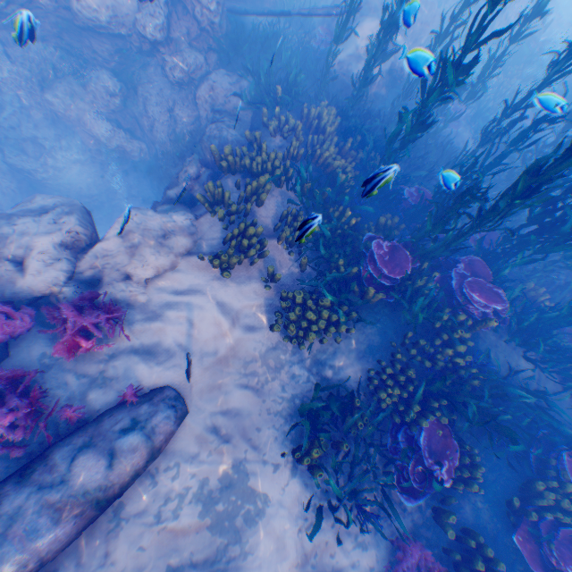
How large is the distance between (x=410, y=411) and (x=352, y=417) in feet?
4.13

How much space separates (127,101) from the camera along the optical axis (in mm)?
11672

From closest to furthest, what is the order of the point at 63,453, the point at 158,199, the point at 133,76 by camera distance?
the point at 63,453 → the point at 133,76 → the point at 158,199

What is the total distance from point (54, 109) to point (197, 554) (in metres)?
15.4

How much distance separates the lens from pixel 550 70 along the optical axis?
6699 millimetres

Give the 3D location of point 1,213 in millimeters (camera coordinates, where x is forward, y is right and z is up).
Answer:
(6613, -6582, 1684)

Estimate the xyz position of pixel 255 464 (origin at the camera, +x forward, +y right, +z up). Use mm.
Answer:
(5570, -601, -3473)

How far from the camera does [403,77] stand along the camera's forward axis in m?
12.0

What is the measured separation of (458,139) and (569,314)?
9.33 meters

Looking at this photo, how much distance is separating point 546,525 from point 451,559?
75.7 inches

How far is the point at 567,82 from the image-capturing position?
14641 mm

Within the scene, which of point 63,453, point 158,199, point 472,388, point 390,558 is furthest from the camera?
point 158,199

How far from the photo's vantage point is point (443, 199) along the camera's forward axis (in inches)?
279

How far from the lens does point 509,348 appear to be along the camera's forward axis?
7191 mm

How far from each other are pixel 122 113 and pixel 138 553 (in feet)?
48.6

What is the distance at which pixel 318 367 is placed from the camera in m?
6.77

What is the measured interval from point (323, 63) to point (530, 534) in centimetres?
1621

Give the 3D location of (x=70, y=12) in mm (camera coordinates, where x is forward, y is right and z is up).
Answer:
(9844, -7429, 9428)

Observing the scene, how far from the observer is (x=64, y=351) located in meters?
5.27

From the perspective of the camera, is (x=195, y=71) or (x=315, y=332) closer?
(x=315, y=332)

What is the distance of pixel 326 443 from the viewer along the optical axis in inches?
231

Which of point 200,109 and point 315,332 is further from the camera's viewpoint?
point 200,109
